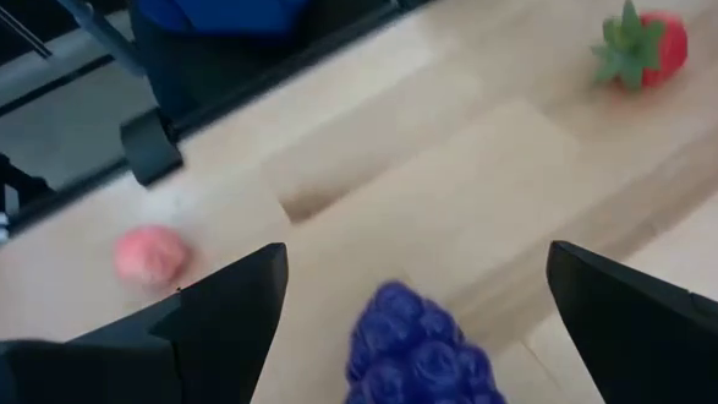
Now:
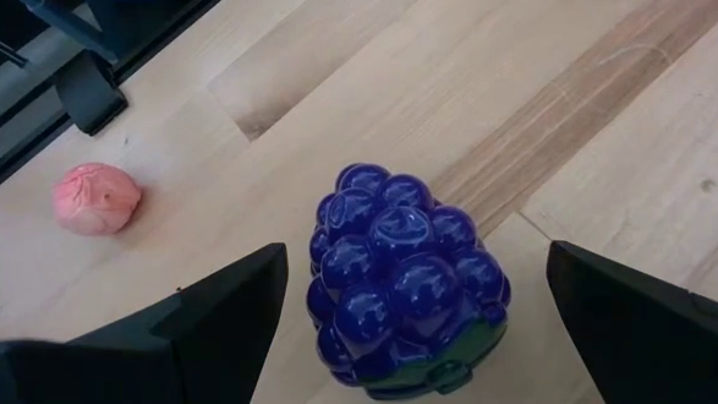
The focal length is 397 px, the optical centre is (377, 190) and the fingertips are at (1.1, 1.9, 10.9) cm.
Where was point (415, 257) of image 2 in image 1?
[444, 392]
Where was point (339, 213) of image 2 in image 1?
[381, 334]
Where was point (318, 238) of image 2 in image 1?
[358, 348]
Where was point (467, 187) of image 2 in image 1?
[482, 308]
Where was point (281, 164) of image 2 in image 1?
[320, 254]
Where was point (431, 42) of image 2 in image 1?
[465, 169]
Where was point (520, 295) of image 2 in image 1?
out of view
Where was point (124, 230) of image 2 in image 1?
[168, 286]
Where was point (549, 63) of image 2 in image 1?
[562, 210]
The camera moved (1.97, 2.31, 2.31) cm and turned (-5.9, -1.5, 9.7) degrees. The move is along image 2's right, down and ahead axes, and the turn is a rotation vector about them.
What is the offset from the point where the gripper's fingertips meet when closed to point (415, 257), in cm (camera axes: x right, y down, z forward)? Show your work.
In image 1: (444, 392)
Lens distortion: small
With the camera's turn undone = (444, 392) rotated by (5.9, 1.5, -9.7) degrees = (480, 330)
Disparity in y = 330 - 257 = 73 px
Pixels from centre = 330 - 190 = 140 px
Depth = (focal length * move down - pixels from centre * move ahead) / disparity = (397 * 2.31 - 140 * 2.31) / 73 = (917.07 - 323.4) / 73 = 593.67 / 73 = 8.1 cm
Right of the camera = (x - centre x) * depth / focal length = (415 - 377) * 8.1 / 397 = 0.8 cm
Down from the camera = (y - centre y) * depth / focal length = (257 - 190) * 8.1 / 397 = 1.4 cm
Offset = (right, down, depth) - fingertips = (0.8, 1.4, 8.1) - (1.1, 1.9, 10.9) = (-0.3, -0.5, -2.8) cm
Between the fingers? maybe
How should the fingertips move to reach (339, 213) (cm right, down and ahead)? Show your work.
In image 1: (381, 334)
Lens distortion: small
With the camera's turn undone = (381, 334) rotated by (5.9, 1.5, -9.7) degrees = (411, 286)
Disparity in y = 286 - 213 = 73 px
Pixels from centre = 286 - 190 = 96 px
Depth = (focal length * move down - pixels from centre * move ahead) / disparity = (397 * 2.31 - 96 * 2.31) / 73 = (917.07 - 221.76) / 73 = 695.31 / 73 = 9.5 cm
Right of the camera = (x - centre x) * depth / focal length = (339 - 377) * 9.5 / 397 = -0.9 cm
Down from the camera = (y - centre y) * depth / focal length = (213 - 190) * 9.5 / 397 = 0.6 cm
Offset = (right, down, depth) - fingertips = (-0.9, 0.6, 9.5) - (1.1, 1.9, 10.9) = (-2.0, -1.3, -1.4) cm
Between the fingers? maybe
